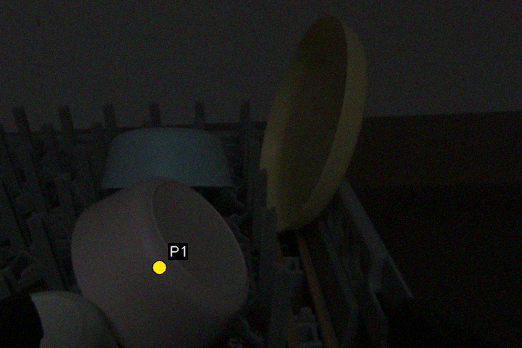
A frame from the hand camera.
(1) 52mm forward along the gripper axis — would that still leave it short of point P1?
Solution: yes
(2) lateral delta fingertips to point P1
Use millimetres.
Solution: 26mm to the left
